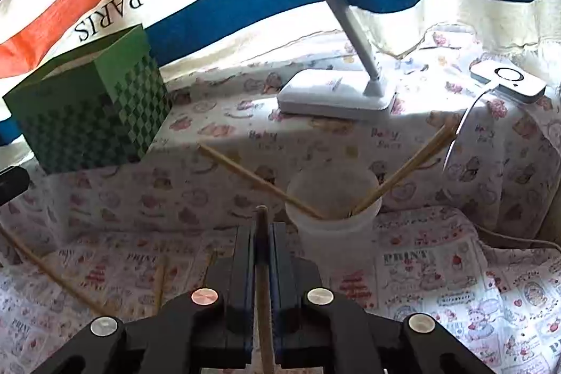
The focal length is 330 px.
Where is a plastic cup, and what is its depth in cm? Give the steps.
Position in the image: (335, 188)
Opposite edges: (326, 167), (346, 267)
Apparent size = sqrt((346 - 326)^2 + (267 - 167)^2) = 102 px
Actual size ≈ 11.3 cm
Distance = focal length * actual size / apparent size = 330 * 11.3 / 102 = 36.6 cm
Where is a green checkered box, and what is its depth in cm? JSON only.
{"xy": [96, 104], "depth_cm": 32.0}
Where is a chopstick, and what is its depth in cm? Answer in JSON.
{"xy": [309, 210], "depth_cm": 30.7}
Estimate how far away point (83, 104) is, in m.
0.321
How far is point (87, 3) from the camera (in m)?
0.388
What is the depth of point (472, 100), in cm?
31.2
